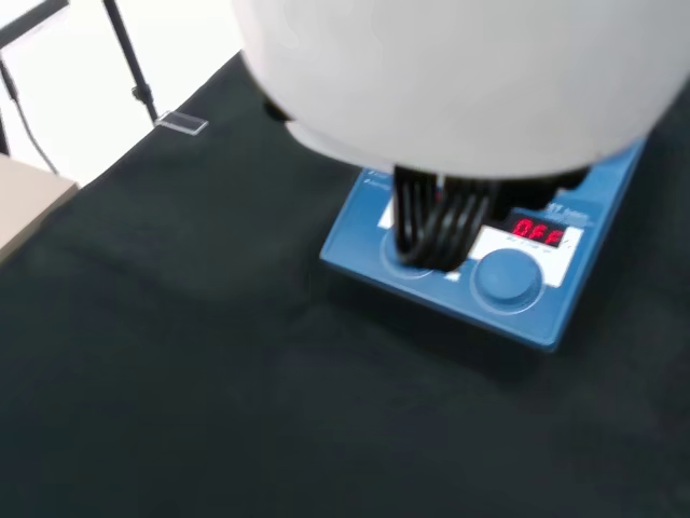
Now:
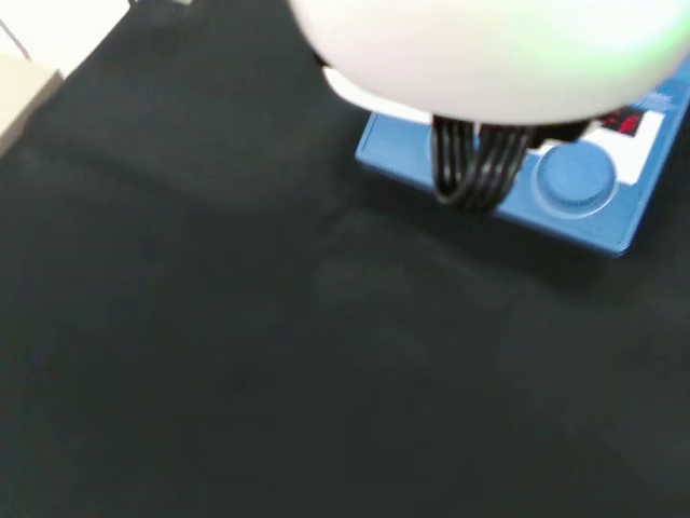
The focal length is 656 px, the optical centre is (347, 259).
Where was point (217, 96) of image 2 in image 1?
[210, 207]
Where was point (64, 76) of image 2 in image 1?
[80, 187]
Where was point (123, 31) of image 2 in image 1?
[137, 153]
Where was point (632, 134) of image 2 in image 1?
[556, 246]
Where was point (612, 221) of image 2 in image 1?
[540, 319]
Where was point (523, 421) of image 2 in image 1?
[455, 500]
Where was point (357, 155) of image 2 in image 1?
[321, 256]
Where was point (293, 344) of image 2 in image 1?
[250, 422]
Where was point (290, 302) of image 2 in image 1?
[252, 384]
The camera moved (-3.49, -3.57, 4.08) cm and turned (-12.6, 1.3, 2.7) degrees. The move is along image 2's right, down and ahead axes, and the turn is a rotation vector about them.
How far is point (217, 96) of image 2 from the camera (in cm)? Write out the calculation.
In image 1: (210, 207)
Lens distortion: small
Corrected for the turn = (210, 207) rotated by (12.6, -1.3, -2.7) degrees = (182, 64)
Disparity in x = 182 - 217 = -35 px
Pixels from centre = 182 - 347 = -165 px
Depth = (focal length * move right - pixels from centre * move ahead) / disparity = (656 * (-3.49) - (-165) * 4.08) / (-35) = (-2289.44 - (-673.2)) / (-35) = -1616.24 / (-35) = 46.2 cm
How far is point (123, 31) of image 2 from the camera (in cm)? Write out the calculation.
In image 1: (137, 153)
Lens distortion: small
Corrected for the turn = (137, 153) rotated by (12.6, -1.3, -2.7) degrees = (98, 7)
Disparity in x = 98 - 123 = -25 px
Pixels from centre = 98 - 347 = -249 px
Depth = (focal length * move right - pixels from centre * move ahead) / disparity = (656 * (-3.49) - (-249) * 4.08) / (-25) = (-2289.44 - (-1015.92)) / (-25) = -1273.52 / (-25) = 50.9 cm
